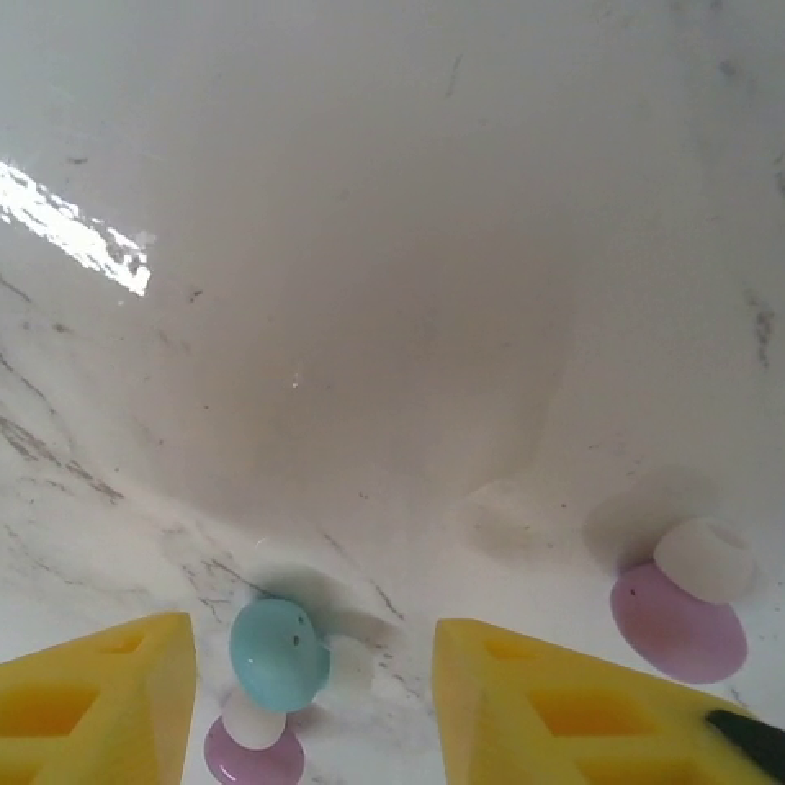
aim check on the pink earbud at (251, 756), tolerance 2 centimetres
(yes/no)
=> no
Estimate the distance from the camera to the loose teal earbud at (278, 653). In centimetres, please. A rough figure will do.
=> 11 centimetres
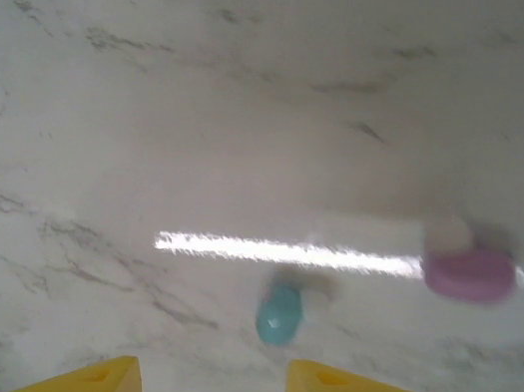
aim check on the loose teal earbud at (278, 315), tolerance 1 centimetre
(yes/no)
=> no
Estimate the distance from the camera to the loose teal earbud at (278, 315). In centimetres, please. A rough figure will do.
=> 13 centimetres
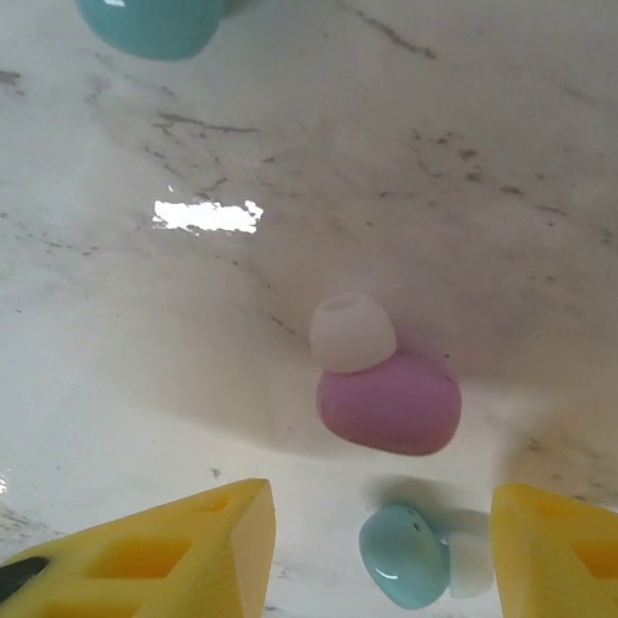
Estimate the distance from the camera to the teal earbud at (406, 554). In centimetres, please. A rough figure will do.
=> 10 centimetres
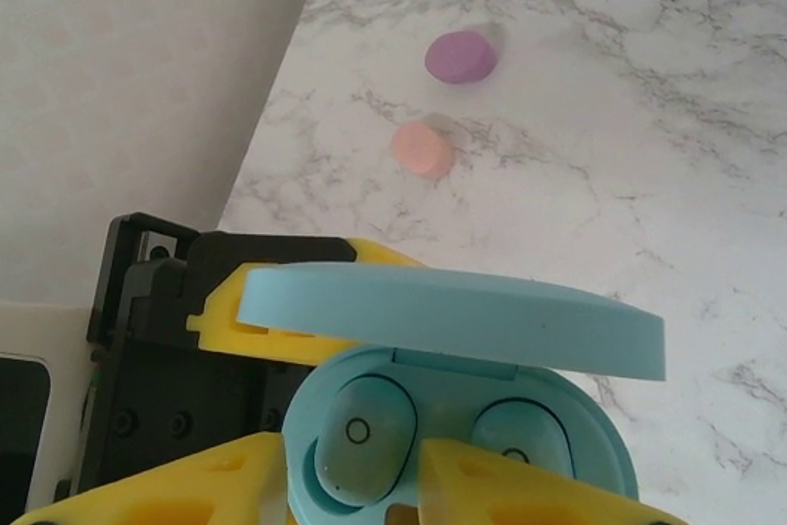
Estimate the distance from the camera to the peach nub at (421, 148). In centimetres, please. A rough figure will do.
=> 50 centimetres
